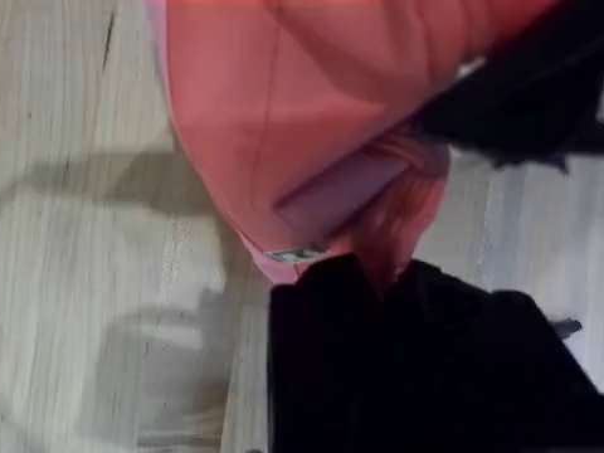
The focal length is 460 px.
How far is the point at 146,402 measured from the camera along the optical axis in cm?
24.4

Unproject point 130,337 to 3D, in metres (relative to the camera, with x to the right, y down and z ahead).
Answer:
(-0.094, 0.061, 0.242)

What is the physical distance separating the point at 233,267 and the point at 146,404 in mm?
89

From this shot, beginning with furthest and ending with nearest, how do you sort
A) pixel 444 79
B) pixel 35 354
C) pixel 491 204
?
pixel 491 204
pixel 35 354
pixel 444 79

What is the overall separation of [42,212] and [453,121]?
0.220 metres

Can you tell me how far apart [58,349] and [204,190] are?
116 mm

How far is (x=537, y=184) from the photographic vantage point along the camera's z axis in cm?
29.2

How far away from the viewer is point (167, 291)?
0.246 metres

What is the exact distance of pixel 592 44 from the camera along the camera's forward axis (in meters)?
0.077

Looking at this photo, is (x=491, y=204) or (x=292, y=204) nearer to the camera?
(x=292, y=204)

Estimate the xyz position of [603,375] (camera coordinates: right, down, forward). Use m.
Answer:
(0.186, 0.093, 0.302)

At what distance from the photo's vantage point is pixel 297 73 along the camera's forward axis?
0.139m

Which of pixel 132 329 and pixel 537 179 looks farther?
pixel 537 179

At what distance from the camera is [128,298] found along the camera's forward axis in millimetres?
242

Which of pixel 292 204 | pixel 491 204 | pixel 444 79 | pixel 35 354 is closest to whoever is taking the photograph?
pixel 444 79

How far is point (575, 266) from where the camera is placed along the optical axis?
29.7 centimetres

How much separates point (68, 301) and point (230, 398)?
10.4 cm

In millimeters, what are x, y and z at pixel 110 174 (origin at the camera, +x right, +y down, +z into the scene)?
(-104, -28, 240)

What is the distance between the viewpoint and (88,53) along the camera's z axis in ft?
0.778

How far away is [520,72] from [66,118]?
225 mm

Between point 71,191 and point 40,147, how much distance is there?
28 mm

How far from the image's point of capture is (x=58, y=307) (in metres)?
0.234

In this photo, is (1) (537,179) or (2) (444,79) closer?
(2) (444,79)
